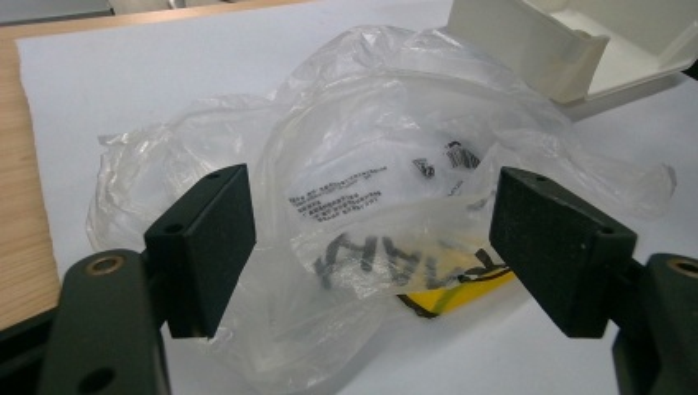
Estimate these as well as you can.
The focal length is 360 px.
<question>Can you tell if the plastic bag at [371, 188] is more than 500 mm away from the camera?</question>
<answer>No</answer>
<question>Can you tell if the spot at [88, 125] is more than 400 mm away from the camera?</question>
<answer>No</answer>
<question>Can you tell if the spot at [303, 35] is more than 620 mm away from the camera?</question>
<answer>No</answer>
